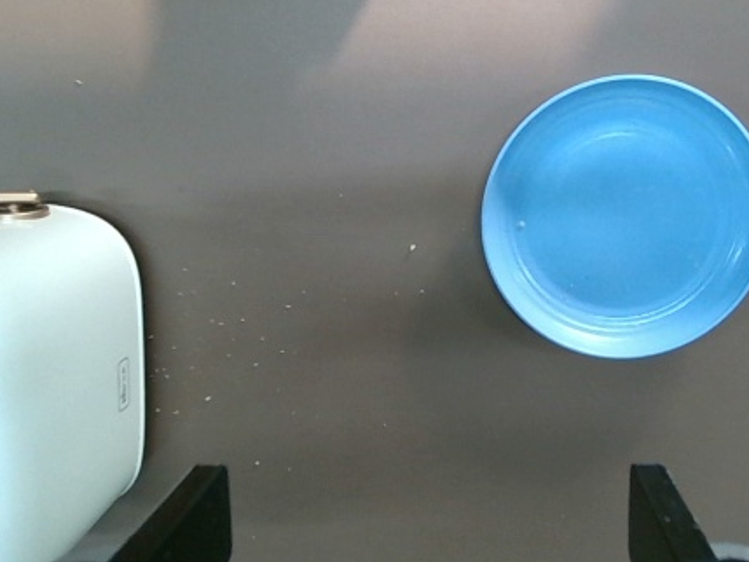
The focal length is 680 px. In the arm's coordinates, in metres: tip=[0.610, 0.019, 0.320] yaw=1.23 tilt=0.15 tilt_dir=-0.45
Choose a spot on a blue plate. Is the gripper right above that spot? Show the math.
Blue plate: at (627, 206)
Where the gripper would land: (468, 201)
Error right in the picture ~ 0.113 m
Error up in the picture ~ -0.005 m
Picture right, in the arm's axes = (cos(yaw), sin(yaw)) = (cos(1.23), sin(1.23)) = (0.334, 0.942)
Picture up, in the arm's axes = (-sin(yaw), cos(yaw)) = (-0.942, 0.334)
Move = error right * picture right + error up * picture up = 0.113 * (0.334, 0.942) + (-0.005) * (-0.942, 0.334) = (0.042, 0.105) m
Target = tip + move = (0.610, 0.019) + (0.042, 0.105) = (0.652, 0.124) m
Length of the move = sqrt(0.042**2 + 0.105**2) = 0.113 m
Lined up (within 0.02 m)? 0.113 >= 0.02, so no
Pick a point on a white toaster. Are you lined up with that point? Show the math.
White toaster: at (25, 285)
Where the gripper would land: (468, 201)
Error right in the picture ~ -0.242 m
Error up in the picture ~ -0.017 m
Picture right, in the arm's axes = (cos(yaw), sin(yaw)) = (cos(1.23), sin(1.23)) = (0.334, 0.942)
Picture up, in the arm's axes = (-sin(yaw), cos(yaw)) = (-0.942, 0.334)
Move = error right * picture right + error up * picture up = -0.242 * (0.334, 0.942) + (-0.017) * (-0.942, 0.334) = (-0.065, -0.234) m
Target = tip + move = (0.610, 0.019) + (-0.065, -0.234) = (0.545, -0.215) m
Length of the move = sqrt((-0.065)**2 + (-0.234)**2) = 0.243 m
Lined up (within 0.02 m)? 0.243 >= 0.02, so no
